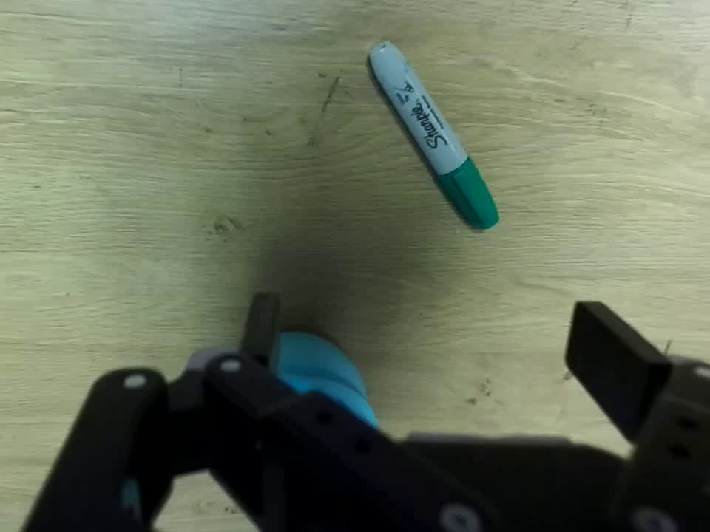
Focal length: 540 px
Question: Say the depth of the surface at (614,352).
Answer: 0.14m

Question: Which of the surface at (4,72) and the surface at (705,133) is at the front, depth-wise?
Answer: the surface at (4,72)

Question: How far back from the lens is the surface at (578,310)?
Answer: 0.16m

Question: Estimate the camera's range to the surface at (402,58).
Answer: 0.30m

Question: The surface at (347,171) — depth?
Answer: 0.33m

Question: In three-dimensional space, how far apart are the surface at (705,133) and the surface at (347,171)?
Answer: 0.23m

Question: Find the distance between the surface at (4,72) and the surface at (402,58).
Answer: 0.21m

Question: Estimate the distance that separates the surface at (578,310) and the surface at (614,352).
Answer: 0.02m

